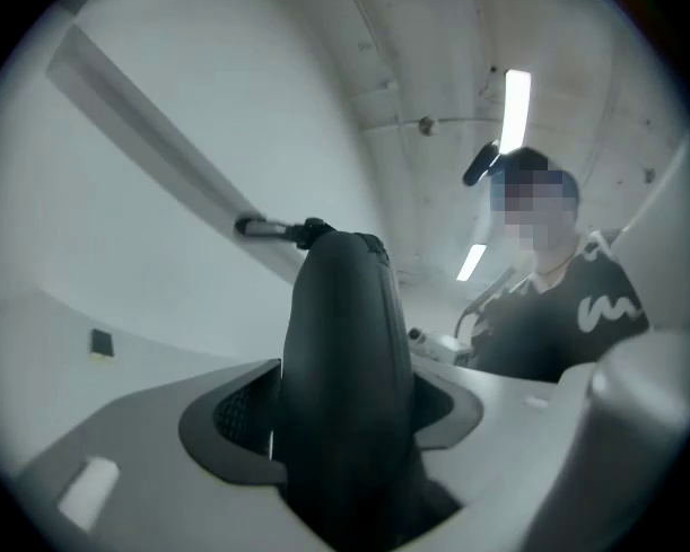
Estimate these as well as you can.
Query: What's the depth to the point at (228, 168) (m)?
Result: 0.57 meters
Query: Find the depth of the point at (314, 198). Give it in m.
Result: 1.12 meters
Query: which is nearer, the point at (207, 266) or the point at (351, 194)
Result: The point at (207, 266)
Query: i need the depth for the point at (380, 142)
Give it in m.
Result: 1.68 meters
